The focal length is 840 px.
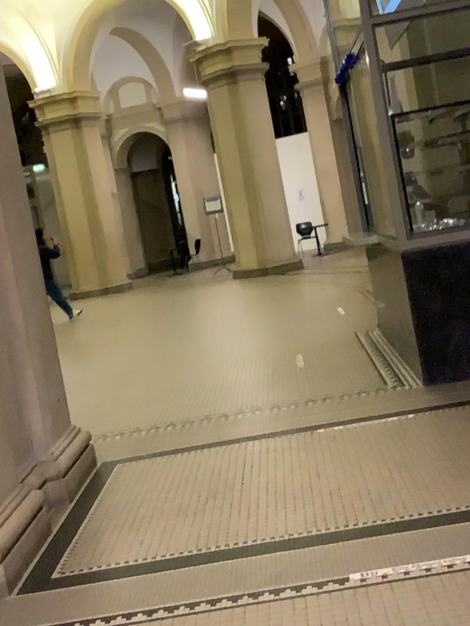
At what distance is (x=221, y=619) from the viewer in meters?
3.09

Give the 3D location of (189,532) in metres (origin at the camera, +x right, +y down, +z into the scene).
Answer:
(-0.20, 0.99, 3.93)

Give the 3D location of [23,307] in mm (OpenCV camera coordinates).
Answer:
(-1190, -34, 4772)

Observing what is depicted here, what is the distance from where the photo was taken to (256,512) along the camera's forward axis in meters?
4.02

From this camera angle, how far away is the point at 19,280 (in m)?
4.77

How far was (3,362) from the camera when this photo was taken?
173 inches

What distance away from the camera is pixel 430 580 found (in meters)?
3.08

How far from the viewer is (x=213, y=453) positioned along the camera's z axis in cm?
504

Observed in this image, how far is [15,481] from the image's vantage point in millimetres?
4264

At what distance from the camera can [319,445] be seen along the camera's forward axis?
4.84 m

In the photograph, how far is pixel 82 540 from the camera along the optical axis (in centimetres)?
407

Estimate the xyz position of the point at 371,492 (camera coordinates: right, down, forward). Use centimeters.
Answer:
(63, 83, 399)
